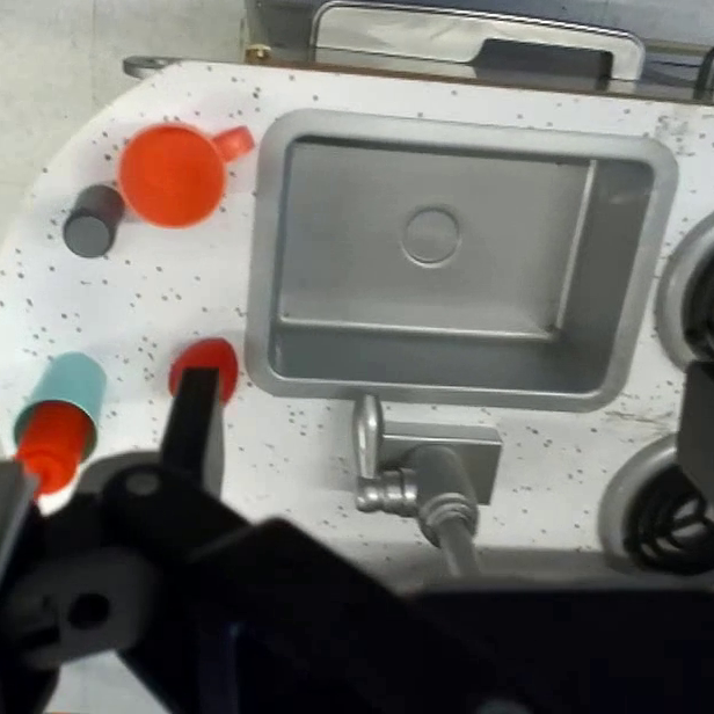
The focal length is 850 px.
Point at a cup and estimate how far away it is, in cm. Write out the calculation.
Pixel: (175, 155)
Opposite edges: (120, 172), (226, 178)
Apparent span = sqrt((226 - 120)^2 + (178 - 172)^2) = 106 px
Actual span ≈ 5.6 cm
Distance from the camera = focal length * actual span / apparent span = 850 * 5.6 / 106 = 44.9 cm
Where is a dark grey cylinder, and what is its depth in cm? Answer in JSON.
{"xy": [93, 219], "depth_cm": 44.5}
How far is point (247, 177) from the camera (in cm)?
49.7
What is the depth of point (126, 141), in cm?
48.8
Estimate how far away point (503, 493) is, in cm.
58.8
